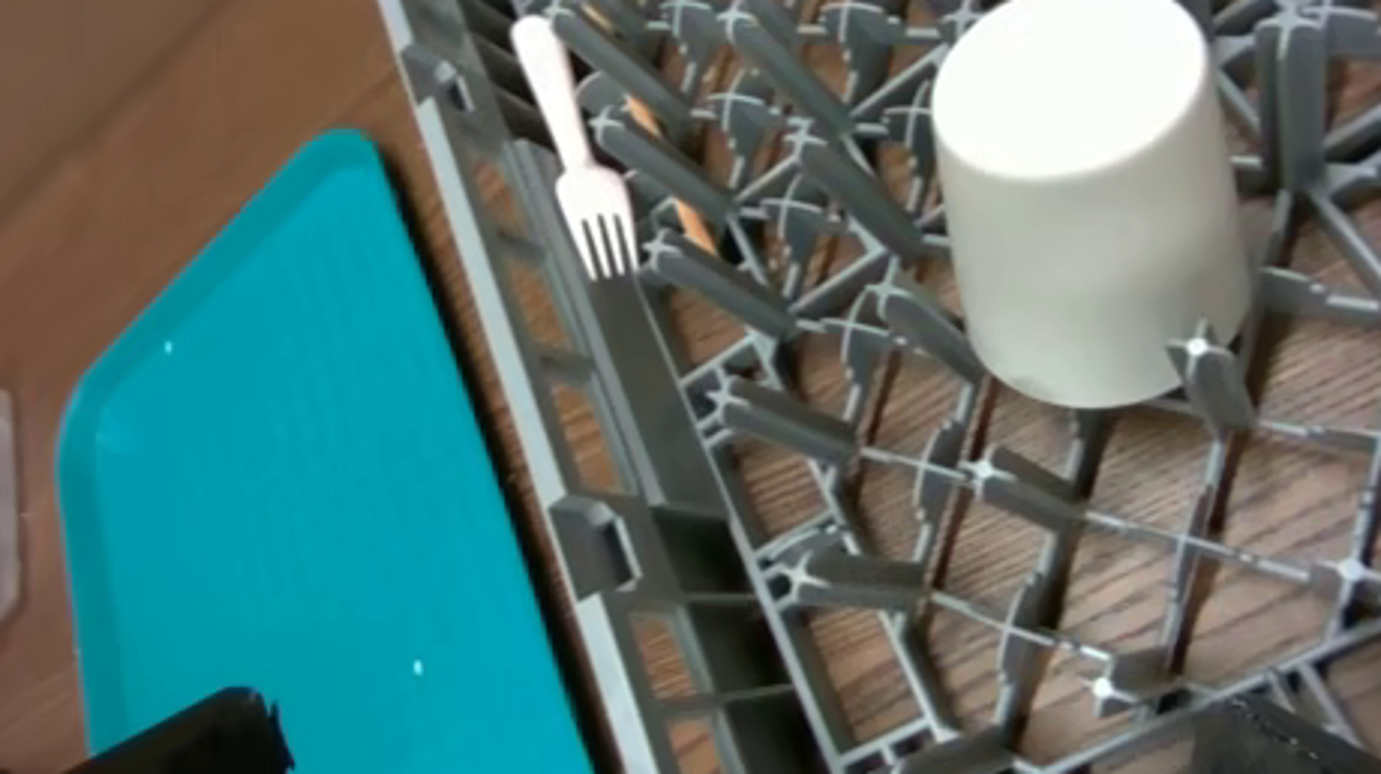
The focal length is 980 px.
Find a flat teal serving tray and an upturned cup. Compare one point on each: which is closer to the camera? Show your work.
Flat teal serving tray: at (298, 544), depth ~ 47.5 cm
Upturned cup: at (1079, 196), depth ~ 20.1 cm
Depths: 20.1 < 47.5
Closer to the camera: upturned cup
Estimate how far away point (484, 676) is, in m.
0.398
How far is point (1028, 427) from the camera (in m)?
0.303
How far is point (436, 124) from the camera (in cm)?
33.5
